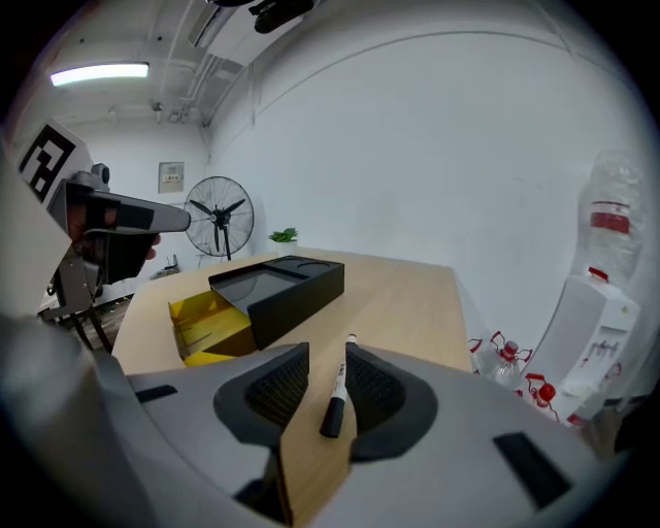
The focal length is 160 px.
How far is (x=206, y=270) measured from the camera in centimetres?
58.9

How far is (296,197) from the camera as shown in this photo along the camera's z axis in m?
1.029

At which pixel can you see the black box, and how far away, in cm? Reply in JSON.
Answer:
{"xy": [284, 290], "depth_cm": 22.9}

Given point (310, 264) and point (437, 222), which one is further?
point (437, 222)

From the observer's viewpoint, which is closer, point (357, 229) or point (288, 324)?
point (288, 324)

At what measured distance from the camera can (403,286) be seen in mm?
421

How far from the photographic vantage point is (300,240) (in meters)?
1.104

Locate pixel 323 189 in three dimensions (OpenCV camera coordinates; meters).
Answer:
(-0.042, -0.468, 0.888)

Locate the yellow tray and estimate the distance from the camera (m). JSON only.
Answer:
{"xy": [207, 321], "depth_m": 0.251}

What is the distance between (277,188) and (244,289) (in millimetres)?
1099

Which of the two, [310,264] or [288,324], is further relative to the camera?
[310,264]

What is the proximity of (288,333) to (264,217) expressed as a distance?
4.272 ft

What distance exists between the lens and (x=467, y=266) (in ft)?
1.797

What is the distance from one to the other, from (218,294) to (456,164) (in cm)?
93.2

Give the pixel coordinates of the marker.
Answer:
(339, 393)

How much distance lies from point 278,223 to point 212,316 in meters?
1.052

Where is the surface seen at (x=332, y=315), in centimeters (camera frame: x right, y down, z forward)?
(0.5, 9.7, 30.0)

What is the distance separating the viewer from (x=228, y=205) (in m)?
1.217

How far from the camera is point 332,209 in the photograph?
88.7cm

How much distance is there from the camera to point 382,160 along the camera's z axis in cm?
65.3
